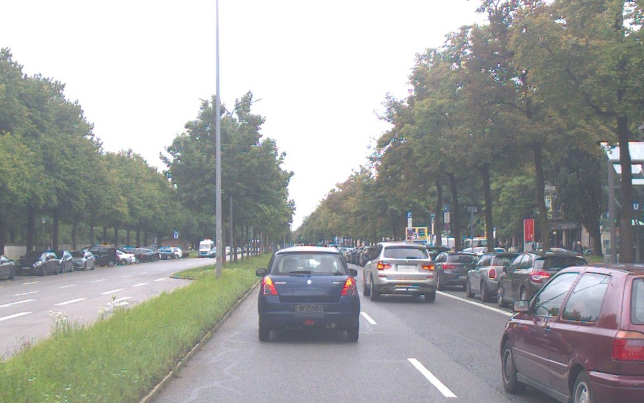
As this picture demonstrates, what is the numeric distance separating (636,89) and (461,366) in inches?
484

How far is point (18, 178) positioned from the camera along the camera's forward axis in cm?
4939

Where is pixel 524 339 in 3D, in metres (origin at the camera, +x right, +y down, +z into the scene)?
(2.12, 1.38, 9.51)

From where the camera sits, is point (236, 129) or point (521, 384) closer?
point (521, 384)

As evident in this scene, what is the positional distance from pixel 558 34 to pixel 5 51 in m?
42.9

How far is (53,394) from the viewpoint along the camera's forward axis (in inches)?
271

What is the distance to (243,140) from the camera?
169 ft

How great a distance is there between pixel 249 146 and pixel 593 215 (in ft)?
124

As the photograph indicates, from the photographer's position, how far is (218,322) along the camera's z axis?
16.4m

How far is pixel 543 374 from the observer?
8.72 meters

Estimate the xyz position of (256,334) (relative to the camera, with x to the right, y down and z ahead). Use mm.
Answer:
(-1131, 2212, 15826)

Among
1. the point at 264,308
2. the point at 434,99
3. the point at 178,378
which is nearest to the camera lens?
the point at 178,378

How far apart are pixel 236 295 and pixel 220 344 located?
8.93 m

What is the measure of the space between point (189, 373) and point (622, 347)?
5.70 metres

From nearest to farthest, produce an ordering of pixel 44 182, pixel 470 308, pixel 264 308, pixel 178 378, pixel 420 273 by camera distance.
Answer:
pixel 178 378
pixel 264 308
pixel 470 308
pixel 420 273
pixel 44 182

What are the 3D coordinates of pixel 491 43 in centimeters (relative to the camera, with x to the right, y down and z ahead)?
(613, -543, 3340)

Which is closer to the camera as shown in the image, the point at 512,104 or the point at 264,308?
the point at 264,308

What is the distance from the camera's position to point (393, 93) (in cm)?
5371

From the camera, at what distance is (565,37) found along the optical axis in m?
22.2

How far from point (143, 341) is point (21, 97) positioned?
2112 inches

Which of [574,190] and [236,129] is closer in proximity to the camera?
[236,129]

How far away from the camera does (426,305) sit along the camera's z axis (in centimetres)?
2429

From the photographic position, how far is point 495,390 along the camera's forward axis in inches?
378
